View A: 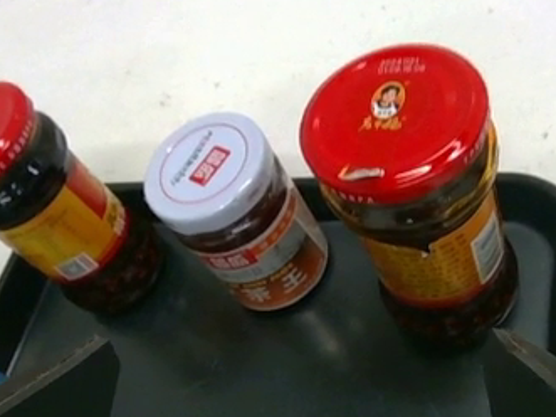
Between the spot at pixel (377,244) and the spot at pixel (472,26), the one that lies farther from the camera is the spot at pixel (472,26).
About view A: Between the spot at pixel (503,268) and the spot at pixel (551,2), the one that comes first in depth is the spot at pixel (503,268).
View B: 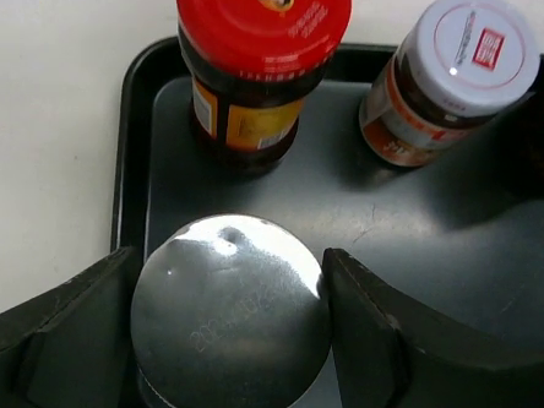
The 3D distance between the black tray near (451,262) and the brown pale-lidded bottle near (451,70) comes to 129 mm.
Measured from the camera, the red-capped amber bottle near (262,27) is 173 mm away.
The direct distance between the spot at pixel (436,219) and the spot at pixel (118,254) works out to 230 mm.
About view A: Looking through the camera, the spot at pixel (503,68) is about 398 mm away.
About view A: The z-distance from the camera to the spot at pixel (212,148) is 309 mm.
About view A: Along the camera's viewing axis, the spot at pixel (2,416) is 98 mm out.
